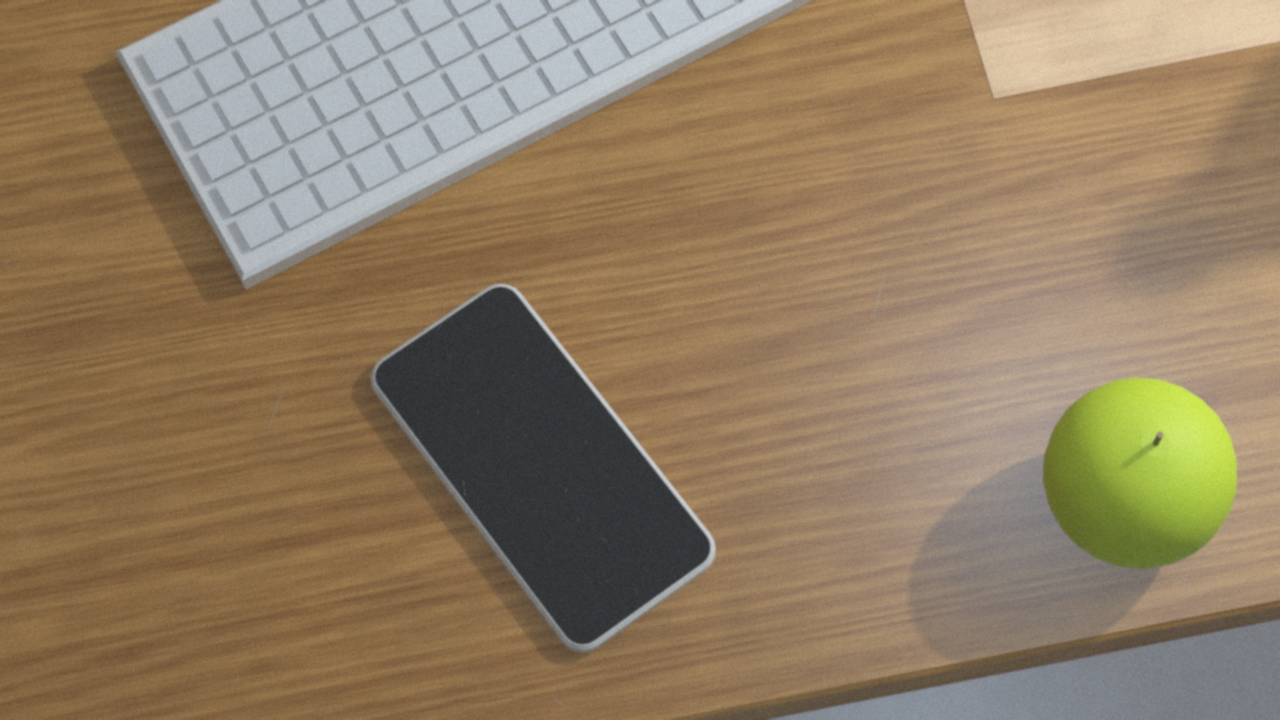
### Taking depth into account, what's the distance between the phone near x=543, y=468 and the surface at x=527, y=422? Answer in mm. A rough figure will do.
22

### Checking: how far is the phone near x=543, y=468 from my camera right now? Answer in mm. A rough figure will do.
1030

### Tell me how far into the scene the surface at x=427, y=309 sits, measured from the camera. Answer in mm. A rough figure will do.
1066

### how far the surface at x=198, y=132 from the surface at x=207, y=48
Answer in mm. A rough figure will do.
42

### Range to the surface at x=198, y=132? Answer in mm. A rough figure will do.
1081

### The surface at x=570, y=98 to the surface at x=590, y=455, how far? Answer in mm. A rough figure will do.
167

### In this picture, how far from the camera is the surface at x=527, y=422? Answer in mm. A rough figure will do.
1037

### How far off is the surface at x=590, y=455 from whoever took this picture? Answer in mm. A rough figure will do.
1032

